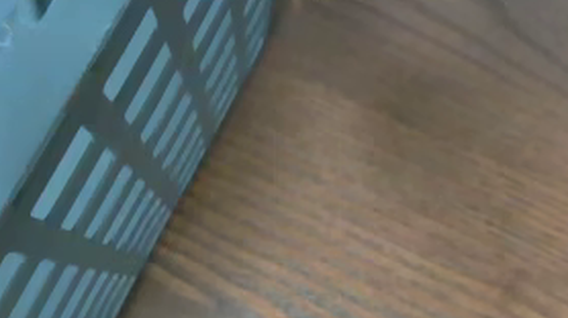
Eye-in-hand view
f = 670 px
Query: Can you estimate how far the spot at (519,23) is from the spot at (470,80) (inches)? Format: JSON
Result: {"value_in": 2.0}
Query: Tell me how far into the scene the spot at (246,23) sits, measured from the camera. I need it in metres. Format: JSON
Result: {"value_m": 0.324}
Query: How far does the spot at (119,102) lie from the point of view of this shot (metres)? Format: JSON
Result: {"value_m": 0.204}
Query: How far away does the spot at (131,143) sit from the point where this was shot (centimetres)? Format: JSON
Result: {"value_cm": 23.6}
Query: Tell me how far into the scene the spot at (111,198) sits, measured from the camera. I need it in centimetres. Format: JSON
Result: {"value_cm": 24.2}
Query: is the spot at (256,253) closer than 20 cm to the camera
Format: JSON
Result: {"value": false}
